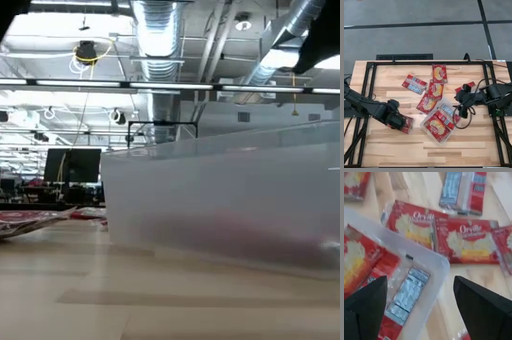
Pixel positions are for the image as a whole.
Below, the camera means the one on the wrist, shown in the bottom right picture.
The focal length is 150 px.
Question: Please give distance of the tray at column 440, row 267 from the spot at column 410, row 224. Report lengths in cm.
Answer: 11.3

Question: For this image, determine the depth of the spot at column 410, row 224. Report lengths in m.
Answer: 0.331

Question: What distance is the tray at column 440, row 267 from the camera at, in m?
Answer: 0.318

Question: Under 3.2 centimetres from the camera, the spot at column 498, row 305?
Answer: No

